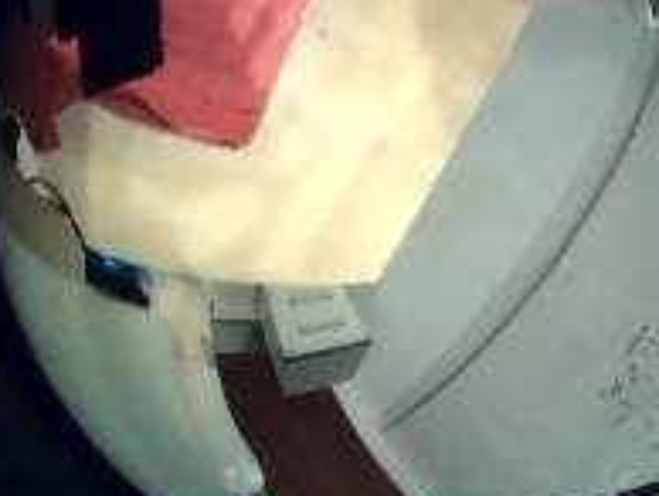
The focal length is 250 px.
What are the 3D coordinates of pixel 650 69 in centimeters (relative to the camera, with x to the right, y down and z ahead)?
(77.3, -36.3, 16.7)

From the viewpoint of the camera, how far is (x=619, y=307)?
1.356 feet

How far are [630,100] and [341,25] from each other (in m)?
0.750

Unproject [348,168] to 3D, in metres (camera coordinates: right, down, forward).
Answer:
(0.021, -0.100, 0.324)

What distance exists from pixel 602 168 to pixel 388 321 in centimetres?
109.0

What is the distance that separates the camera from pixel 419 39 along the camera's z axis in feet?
0.691

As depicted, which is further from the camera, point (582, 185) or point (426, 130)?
point (582, 185)

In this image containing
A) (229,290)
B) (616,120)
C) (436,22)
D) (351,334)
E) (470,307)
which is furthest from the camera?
(229,290)

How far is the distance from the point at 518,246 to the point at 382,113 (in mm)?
650

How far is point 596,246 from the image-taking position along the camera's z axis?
444 mm

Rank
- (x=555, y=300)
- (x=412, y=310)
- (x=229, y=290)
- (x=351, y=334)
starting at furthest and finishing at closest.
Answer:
1. (x=229, y=290)
2. (x=351, y=334)
3. (x=412, y=310)
4. (x=555, y=300)

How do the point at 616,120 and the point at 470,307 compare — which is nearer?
the point at 616,120

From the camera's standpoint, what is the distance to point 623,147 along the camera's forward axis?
0.316 metres

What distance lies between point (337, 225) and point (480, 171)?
2.005 ft

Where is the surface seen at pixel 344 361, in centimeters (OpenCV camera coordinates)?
(3.8, 55.2, 130.6)

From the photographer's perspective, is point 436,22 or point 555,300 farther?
point 555,300

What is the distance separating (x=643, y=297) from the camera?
35.2cm

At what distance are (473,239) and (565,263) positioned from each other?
0.316 metres

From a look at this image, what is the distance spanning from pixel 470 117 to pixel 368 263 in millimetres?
311

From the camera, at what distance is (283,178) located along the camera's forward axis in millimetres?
313

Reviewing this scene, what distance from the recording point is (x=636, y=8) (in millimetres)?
33

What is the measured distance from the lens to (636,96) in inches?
9.18

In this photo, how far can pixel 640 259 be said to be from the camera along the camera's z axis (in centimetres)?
34.6
